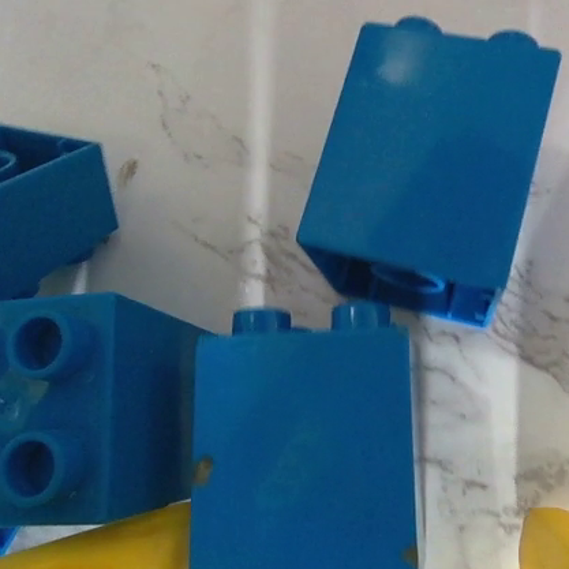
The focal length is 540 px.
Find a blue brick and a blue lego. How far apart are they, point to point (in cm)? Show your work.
Blue brick: at (60, 396), depth ≈ 7.2 cm
Blue lego: at (412, 219), depth ≈ 7.8 cm
Offset across the image ≈ 5.4 cm
Depth offset = 7.8 − 7.2 = 0.6 cm
Total distance = √(offset across the image² + depth offset²) = √(5.4² + 0.6²) = 5.4 cm
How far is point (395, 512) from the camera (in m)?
0.071
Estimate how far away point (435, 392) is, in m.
0.104
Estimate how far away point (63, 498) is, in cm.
6.9
